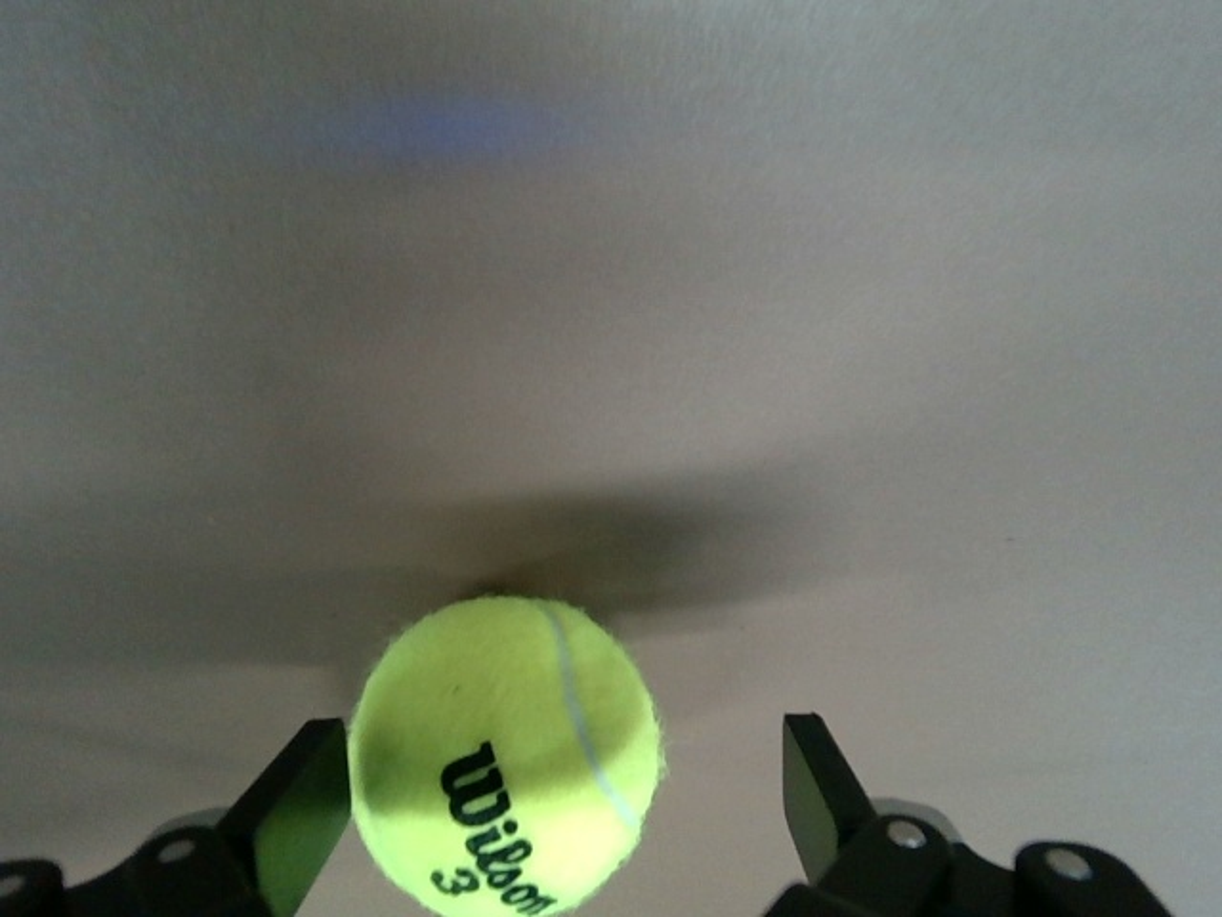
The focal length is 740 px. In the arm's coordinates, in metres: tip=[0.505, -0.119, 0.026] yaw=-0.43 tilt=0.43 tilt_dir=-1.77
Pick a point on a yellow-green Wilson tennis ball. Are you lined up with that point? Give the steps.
Yellow-green Wilson tennis ball: at (506, 755)
Where the gripper would land: (566, 730)
Error right in the image ≈ -0.012 m
Error up in the image ≈ 0.019 m, ignoring height (the point only appears below the landing spot because of the viewpoint)
Image right, in the arm's axes = (cos(yaw), sin(yaw)) = (cos(-0.43), sin(-0.43)) = (0.909, -0.417)
Image up, in the arm's axes = (-sin(yaw), cos(yaw)) = (0.417, 0.909)
Move = error right · image right + error up · image up = -0.012 · (0.909, -0.417) + 0.019 · (0.417, 0.909) = (-0.003, 0.022) m
Target = tip + move = (0.505, -0.119) + (-0.003, 0.022) = (0.502, -0.097) m
Length of the move = √((-0.003)² + 0.022²) = 0.022 m
Lined up (within 0.02 m)? 0.022 ≥ 0.02, so no
